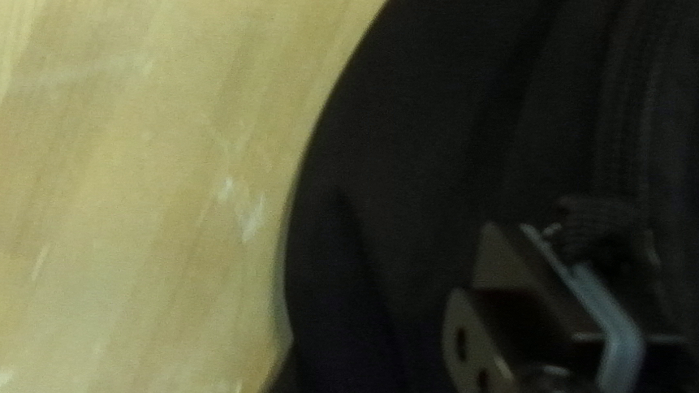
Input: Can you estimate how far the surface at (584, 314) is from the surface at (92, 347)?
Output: About 15 centimetres.
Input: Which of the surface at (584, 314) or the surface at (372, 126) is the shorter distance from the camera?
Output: The surface at (584, 314).
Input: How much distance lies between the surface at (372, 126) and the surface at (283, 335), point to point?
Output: About 7 centimetres.
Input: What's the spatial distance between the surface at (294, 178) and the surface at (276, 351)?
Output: About 6 centimetres.
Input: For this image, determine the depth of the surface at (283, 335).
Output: About 28 centimetres.
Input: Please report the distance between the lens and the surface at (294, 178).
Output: About 27 centimetres.
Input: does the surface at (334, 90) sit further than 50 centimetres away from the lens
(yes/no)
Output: No.
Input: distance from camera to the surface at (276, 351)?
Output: About 28 centimetres.
